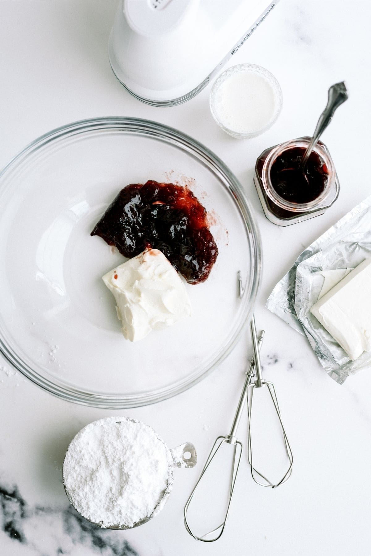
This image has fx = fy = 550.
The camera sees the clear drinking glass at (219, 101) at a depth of 17.9 in.
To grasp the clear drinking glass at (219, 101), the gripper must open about 2.4 in.
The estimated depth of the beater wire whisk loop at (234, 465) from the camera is 19.5 in.
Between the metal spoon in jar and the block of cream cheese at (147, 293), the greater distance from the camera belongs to the block of cream cheese.
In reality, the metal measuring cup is 3.4 in wide.
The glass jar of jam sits 17.4 in from the camera.
